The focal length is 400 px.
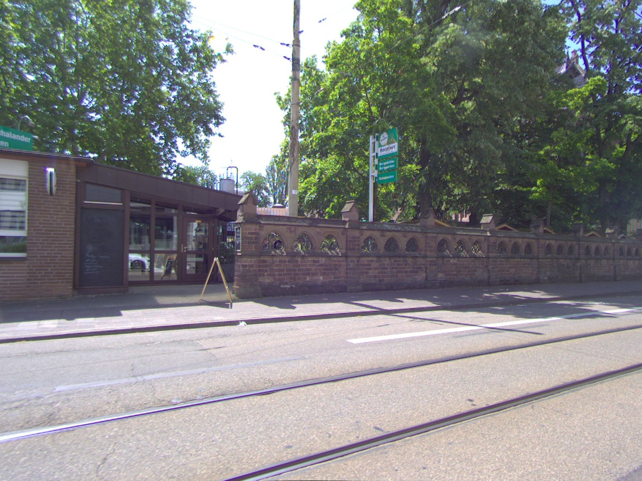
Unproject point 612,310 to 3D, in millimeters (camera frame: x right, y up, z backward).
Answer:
(7598, -1749, -10433)

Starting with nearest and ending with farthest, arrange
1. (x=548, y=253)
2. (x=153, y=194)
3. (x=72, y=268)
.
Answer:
(x=72, y=268) → (x=153, y=194) → (x=548, y=253)

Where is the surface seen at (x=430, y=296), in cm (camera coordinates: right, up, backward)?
(334, -164, -1208)

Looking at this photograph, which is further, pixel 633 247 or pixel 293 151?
pixel 633 247

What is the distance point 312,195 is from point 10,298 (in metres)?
9.81

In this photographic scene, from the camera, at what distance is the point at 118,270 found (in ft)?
34.7

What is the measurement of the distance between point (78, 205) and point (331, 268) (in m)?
7.19

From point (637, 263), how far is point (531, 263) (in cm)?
1061

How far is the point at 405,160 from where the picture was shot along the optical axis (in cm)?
2190

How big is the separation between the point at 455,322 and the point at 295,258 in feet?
16.6

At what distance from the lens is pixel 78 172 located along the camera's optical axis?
33.0 ft

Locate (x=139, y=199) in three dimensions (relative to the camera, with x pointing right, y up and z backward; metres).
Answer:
(-6.44, 1.42, -13.86)

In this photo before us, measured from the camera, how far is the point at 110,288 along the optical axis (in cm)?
1042

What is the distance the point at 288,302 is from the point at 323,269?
8.44 ft

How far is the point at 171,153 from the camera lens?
2601cm

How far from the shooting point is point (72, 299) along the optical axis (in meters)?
9.09

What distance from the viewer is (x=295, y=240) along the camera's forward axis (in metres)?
12.0

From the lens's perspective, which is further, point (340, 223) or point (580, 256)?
point (580, 256)

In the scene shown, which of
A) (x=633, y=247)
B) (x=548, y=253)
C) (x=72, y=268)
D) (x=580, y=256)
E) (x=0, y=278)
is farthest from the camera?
(x=633, y=247)

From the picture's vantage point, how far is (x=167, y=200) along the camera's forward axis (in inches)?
529

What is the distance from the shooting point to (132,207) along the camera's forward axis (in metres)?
11.8

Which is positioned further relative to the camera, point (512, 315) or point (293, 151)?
point (293, 151)

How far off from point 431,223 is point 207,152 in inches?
701
